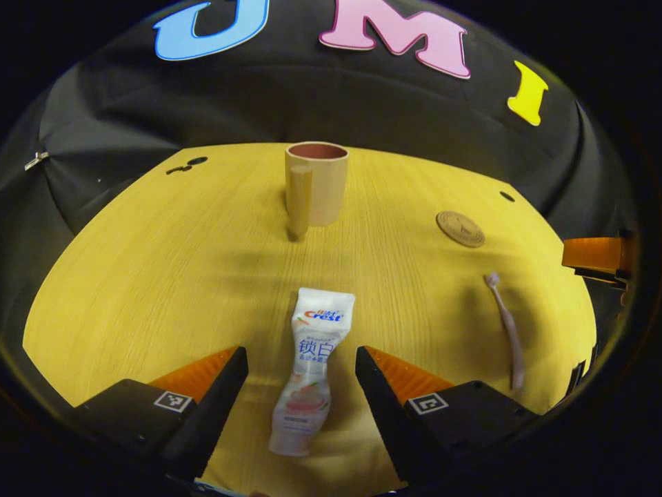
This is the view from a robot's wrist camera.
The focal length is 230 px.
Operator: What's the camera depth reading for the spot at pixel (440, 255)? Measure in centimeters. Return JSON.
Robot: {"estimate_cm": 26}
Operator: Checking: how far is the spot at pixel (338, 232) from my camera right now? Measure in centimeters. Return JSON.
Robot: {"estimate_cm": 27}
Operator: Relative to the camera, is the spot at pixel (264, 204) nearer than the spot at pixel (155, 132)? Return JSON.
Robot: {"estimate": true}
Operator: Give the 3D distance separating the spot at pixel (296, 123) and the spot at pixel (461, 179). Measure in centimeters. Return JSON.
Robot: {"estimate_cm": 45}
